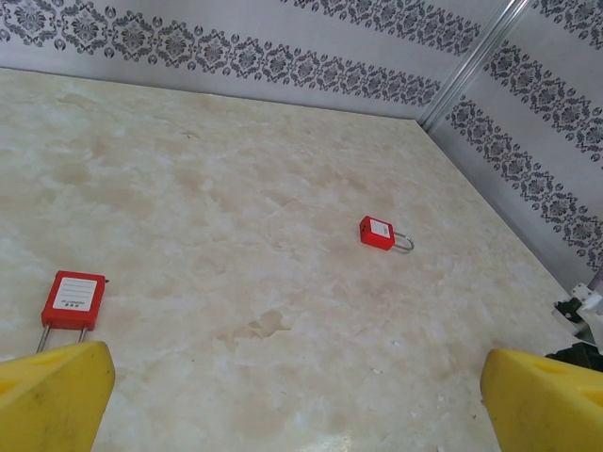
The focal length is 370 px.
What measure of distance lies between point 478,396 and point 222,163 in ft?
1.448

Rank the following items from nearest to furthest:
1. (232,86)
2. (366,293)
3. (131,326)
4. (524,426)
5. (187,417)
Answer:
(524,426), (187,417), (131,326), (366,293), (232,86)

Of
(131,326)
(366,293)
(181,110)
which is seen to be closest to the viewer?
(131,326)

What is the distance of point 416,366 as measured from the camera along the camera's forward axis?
16.77 inches

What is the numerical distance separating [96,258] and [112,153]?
0.162m

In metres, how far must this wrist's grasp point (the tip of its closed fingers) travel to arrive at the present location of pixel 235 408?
0.262

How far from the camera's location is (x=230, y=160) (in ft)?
1.763

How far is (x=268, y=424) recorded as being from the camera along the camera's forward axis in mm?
322

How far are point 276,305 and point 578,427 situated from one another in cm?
35.3

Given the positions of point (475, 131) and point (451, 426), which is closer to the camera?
point (451, 426)

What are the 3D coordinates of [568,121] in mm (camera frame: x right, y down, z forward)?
(520, -204, 696)

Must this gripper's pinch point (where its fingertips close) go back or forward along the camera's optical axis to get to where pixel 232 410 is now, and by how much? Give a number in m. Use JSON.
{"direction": "forward", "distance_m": 0.224}

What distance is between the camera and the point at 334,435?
13.30 inches

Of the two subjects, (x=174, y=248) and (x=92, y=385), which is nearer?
(x=92, y=385)

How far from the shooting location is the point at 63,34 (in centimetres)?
48.4

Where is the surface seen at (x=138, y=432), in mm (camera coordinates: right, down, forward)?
(-120, 156, 282)

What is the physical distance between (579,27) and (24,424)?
0.923 metres

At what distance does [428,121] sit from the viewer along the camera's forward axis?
92.8 cm

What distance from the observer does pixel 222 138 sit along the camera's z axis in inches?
22.22

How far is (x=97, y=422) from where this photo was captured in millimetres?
89

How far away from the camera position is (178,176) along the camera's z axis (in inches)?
18.75

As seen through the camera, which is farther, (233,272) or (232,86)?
(232,86)

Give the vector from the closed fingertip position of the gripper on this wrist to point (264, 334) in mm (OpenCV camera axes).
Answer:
(-32, 73, 284)

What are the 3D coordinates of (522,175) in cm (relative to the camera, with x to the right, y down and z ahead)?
(47.8, -11.3, 77.2)

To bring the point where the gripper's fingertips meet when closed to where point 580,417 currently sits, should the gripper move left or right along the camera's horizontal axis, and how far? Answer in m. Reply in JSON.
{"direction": "right", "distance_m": 0.049}

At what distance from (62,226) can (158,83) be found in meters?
0.318

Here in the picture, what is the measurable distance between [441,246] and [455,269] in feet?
0.151
